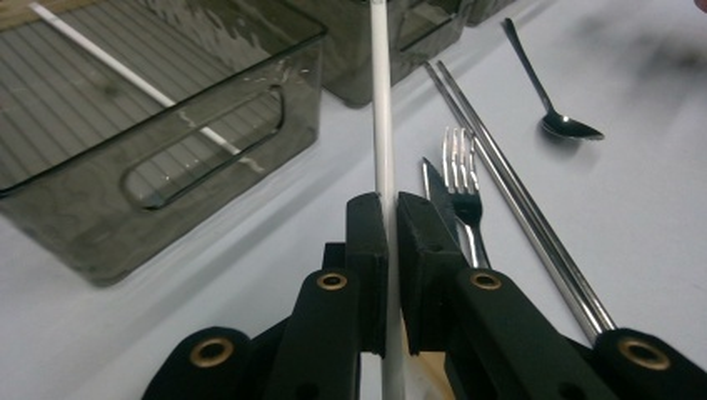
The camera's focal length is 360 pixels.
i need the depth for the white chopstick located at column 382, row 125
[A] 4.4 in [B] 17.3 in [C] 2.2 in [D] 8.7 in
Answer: A
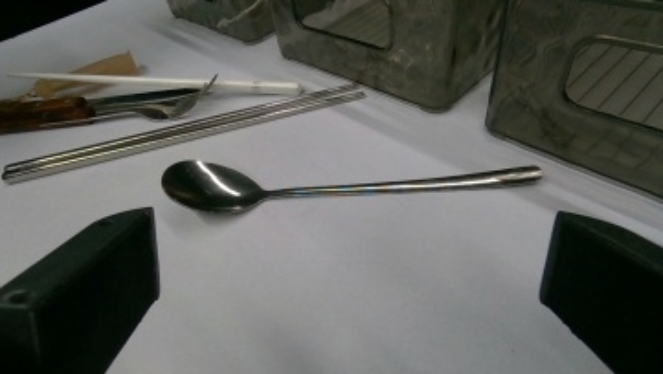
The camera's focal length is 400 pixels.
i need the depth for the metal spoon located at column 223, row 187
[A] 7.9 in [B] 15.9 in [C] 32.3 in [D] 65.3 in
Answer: A
